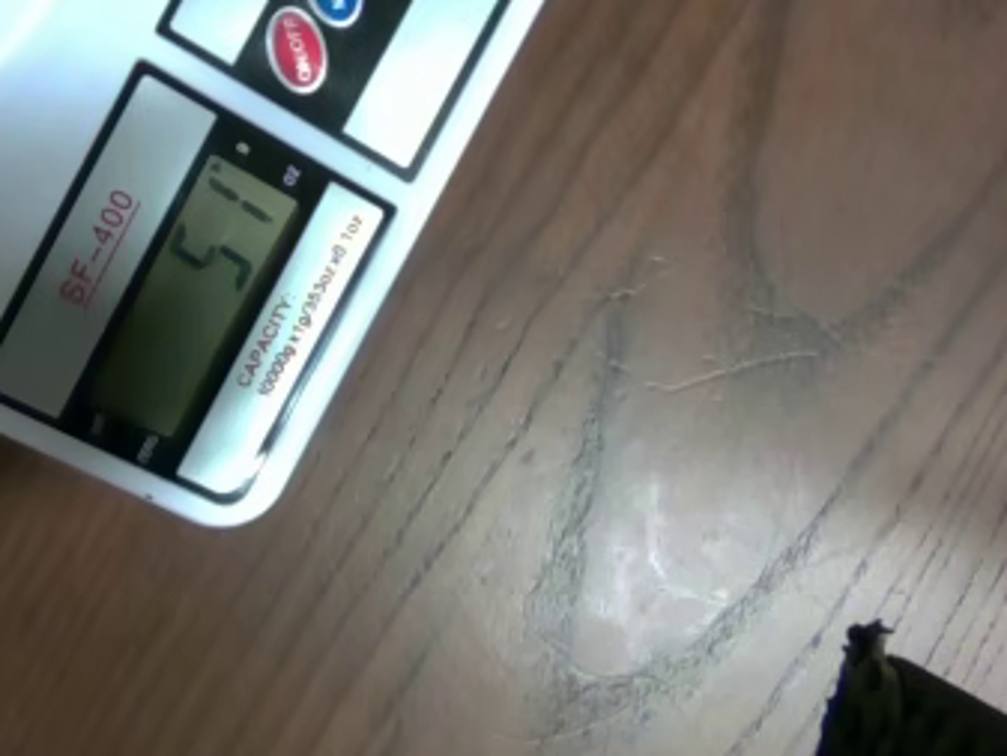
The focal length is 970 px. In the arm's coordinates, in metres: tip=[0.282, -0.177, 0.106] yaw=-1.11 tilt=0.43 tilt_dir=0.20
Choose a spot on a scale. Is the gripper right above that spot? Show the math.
Scale: at (106, 264)
Where the gripper would land: (306, 501)
Error right in the image: about -0.039 m
Error up in the image: about 0.050 m
Image right, in the arm's axes = (cos(yaw), sin(yaw)) = (cos(-1.11), sin(-1.11)) = (0.445, -0.896)
Image up, in the arm's axes = (-sin(yaw), cos(yaw)) = (0.896, 0.445)
Move = error right * image right + error up * image up = -0.039 * (0.445, -0.896) + 0.050 * (0.896, 0.445) = (0.027, 0.057) m
Target = tip + move = (0.282, -0.177) + (0.027, 0.057) = (0.309, -0.120) m
Distance to move = sqrt(0.027^2 + 0.057^2) = 0.063 m
Lined up (within 0.02 m)? 0.063 >= 0.02, so no
